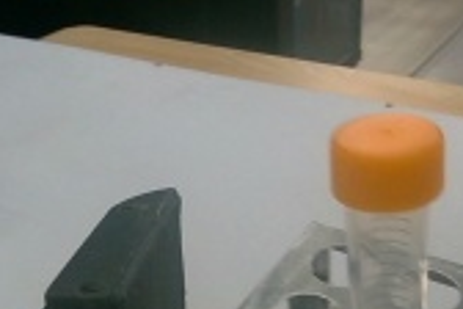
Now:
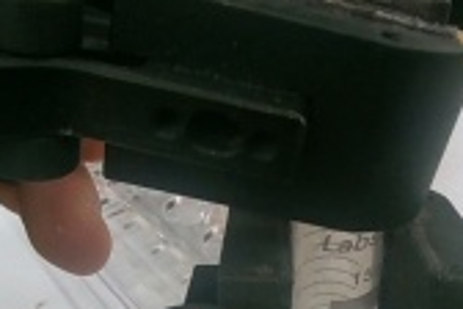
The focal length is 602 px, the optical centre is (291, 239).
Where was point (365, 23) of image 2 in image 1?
moved
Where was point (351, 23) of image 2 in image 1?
moved
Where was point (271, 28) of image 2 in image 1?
moved
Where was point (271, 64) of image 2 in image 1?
out of view
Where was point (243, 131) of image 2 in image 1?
moved
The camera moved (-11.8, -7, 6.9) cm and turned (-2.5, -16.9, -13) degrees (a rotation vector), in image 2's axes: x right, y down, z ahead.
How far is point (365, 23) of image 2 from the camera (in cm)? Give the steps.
Match in image 1: it moved, so can't triangulate
Estimated depth ~ 8.3 cm
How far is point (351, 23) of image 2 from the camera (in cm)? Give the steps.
Match in image 1: it moved, so can't triangulate
Estimated depth ~ 8.1 cm
